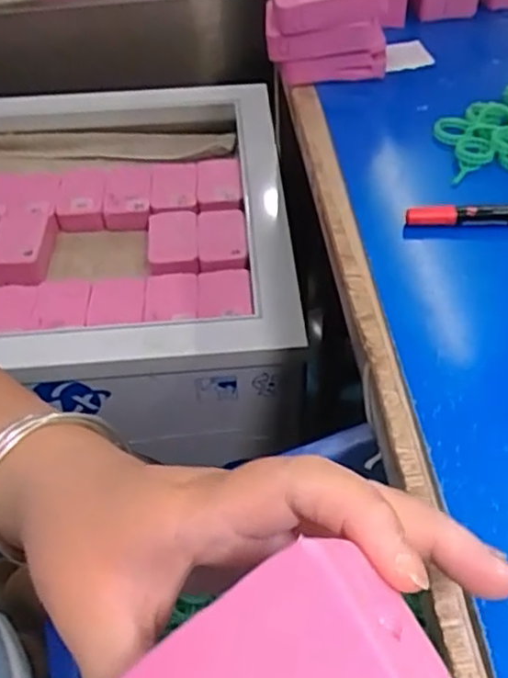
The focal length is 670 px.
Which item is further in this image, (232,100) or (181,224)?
(232,100)

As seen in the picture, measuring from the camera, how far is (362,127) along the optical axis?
0.476 metres

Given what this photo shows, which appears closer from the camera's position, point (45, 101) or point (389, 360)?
point (389, 360)

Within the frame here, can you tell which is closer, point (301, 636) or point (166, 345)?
point (301, 636)

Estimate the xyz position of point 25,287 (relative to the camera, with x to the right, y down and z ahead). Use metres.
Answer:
(-0.202, -0.046, 0.602)

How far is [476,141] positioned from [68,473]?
1.010ft

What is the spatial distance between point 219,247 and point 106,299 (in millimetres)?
110

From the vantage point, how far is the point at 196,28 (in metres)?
0.802

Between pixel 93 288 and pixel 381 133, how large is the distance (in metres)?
0.274

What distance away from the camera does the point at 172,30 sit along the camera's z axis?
0.806m

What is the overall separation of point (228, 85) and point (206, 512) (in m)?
0.671

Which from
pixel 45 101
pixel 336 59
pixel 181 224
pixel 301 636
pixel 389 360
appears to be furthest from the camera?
pixel 45 101

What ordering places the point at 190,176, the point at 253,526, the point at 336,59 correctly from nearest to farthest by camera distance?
1. the point at 253,526
2. the point at 336,59
3. the point at 190,176

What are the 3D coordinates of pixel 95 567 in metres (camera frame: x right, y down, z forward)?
(-0.046, 0.066, 0.194)

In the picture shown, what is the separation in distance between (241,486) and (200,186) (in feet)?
1.764

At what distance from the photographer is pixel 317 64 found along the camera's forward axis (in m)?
0.455

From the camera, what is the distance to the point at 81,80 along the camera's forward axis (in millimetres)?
782

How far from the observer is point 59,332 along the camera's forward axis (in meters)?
0.530

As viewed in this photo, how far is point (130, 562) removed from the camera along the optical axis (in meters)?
0.193

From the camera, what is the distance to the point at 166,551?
19.1 centimetres

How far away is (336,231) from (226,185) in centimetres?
33.5

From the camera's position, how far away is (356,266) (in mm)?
346

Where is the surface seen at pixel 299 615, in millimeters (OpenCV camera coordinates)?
(10, 60, 144)
